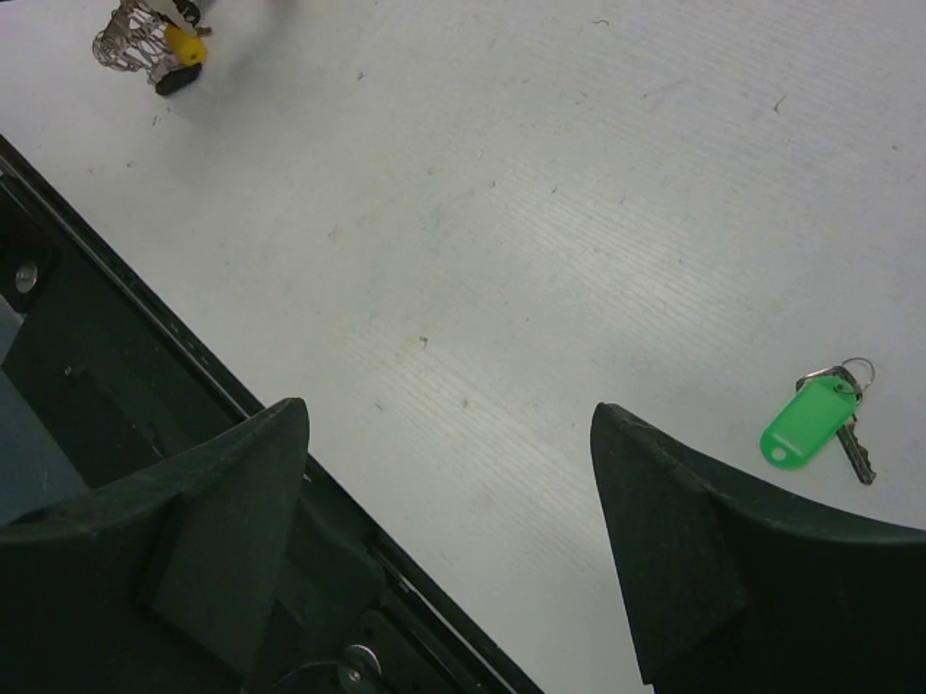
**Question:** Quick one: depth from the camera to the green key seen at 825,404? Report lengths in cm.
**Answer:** The green key seen at 825,404 sits about 25.4 cm away.

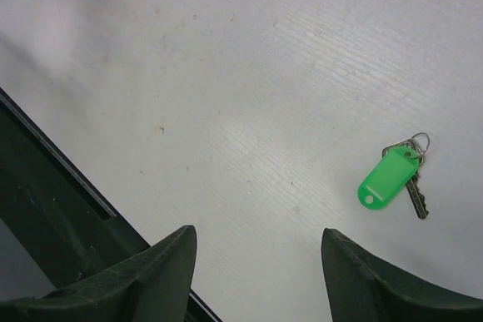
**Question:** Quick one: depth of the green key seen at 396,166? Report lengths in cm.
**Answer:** The green key seen at 396,166 sits about 21.5 cm away.

